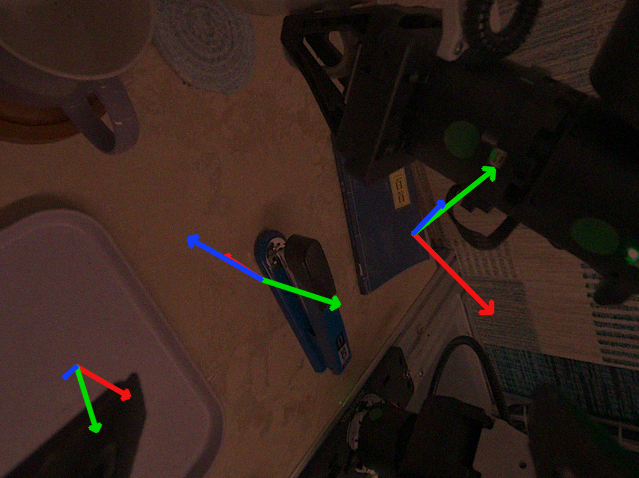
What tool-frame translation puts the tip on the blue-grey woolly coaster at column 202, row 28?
117 mm to the left, 44 mm up and 302 mm forward to reach the blue-grey woolly coaster at column 202, row 28.
